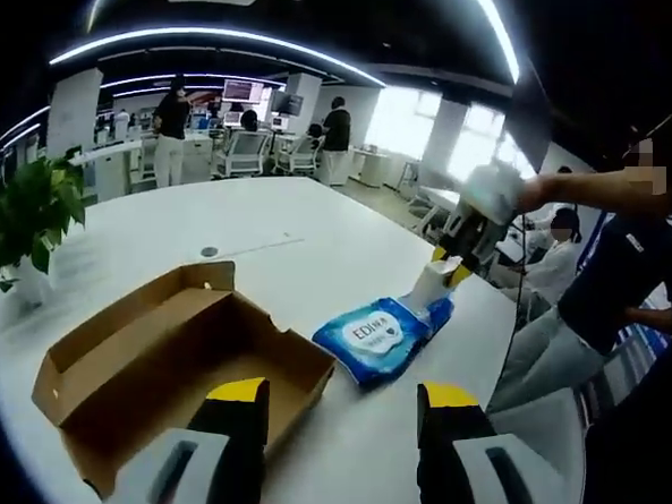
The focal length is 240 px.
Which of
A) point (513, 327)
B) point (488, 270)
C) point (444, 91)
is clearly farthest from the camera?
point (444, 91)

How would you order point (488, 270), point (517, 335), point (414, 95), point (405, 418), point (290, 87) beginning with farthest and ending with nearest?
point (290, 87) → point (414, 95) → point (488, 270) → point (517, 335) → point (405, 418)

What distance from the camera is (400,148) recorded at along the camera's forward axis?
14.390ft

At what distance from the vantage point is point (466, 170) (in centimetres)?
366.5

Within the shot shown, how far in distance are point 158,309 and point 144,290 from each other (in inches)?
1.89

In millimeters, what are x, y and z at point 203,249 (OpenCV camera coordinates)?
(-302, -11, 486)

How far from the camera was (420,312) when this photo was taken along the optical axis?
40.4 centimetres

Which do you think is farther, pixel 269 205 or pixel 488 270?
pixel 488 270

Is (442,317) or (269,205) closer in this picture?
(442,317)

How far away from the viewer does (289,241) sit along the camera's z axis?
0.602 metres

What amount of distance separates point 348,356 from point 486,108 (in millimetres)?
4738

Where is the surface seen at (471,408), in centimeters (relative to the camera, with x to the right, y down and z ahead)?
(5.4, 6.1, 6.8)

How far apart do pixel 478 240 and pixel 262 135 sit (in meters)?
2.657

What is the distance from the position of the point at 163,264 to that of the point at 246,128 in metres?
2.337

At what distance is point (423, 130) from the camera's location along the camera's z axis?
399.3cm

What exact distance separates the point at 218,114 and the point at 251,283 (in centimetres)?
641.8

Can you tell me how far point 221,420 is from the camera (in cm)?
6.1

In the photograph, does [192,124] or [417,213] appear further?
[192,124]

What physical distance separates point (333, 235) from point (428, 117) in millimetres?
4444

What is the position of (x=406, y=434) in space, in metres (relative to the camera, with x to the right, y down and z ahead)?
(0.091, 0.235, 0.234)

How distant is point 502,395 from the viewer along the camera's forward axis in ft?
2.150

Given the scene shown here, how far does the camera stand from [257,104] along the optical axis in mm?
2798

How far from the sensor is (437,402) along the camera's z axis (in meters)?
0.077
